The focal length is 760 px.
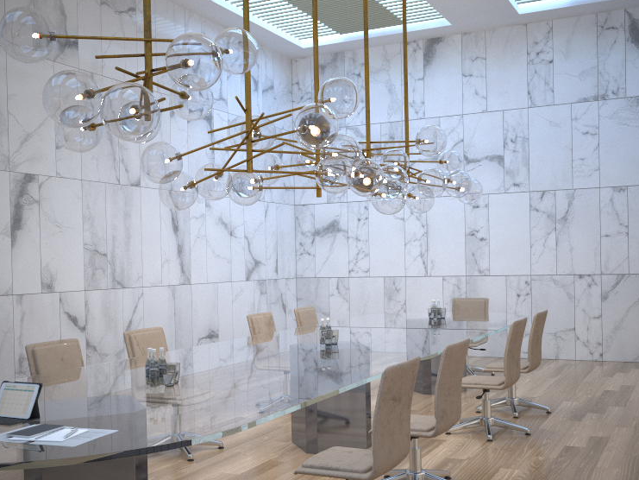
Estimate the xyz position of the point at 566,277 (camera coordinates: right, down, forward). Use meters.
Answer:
(3.63, 0.55, 11.14)

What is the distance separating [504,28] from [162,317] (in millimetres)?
6612

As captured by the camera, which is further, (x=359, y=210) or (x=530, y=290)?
(x=359, y=210)

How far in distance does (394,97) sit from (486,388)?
7.00 metres

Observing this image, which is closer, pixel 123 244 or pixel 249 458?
pixel 249 458

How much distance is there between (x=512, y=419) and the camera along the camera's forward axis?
7102mm

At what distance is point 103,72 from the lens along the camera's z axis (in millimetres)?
9138

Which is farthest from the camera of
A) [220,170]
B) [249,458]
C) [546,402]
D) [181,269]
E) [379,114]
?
[379,114]

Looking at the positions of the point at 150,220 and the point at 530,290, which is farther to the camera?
the point at 530,290

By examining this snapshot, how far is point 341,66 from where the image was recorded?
42.1ft

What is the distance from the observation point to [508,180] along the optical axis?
11547 millimetres

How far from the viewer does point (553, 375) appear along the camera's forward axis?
9.63 metres

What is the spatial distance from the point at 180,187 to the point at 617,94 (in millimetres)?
7706

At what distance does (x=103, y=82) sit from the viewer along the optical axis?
9.13m

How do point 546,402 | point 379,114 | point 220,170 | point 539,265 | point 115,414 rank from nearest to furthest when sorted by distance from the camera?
point 115,414
point 220,170
point 546,402
point 539,265
point 379,114

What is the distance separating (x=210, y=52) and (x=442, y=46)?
29.2 ft

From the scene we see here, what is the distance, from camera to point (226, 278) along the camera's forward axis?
11.3 m

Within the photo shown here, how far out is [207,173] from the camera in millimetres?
5692

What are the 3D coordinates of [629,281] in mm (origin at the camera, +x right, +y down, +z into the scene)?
(4399, 582, 10745)

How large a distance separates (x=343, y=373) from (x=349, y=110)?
1767 mm

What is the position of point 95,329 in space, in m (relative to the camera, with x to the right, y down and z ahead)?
(-2.58, 1.03, 8.83)

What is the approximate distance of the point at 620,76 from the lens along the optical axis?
35.6 ft

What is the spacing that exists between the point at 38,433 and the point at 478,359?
9053 millimetres
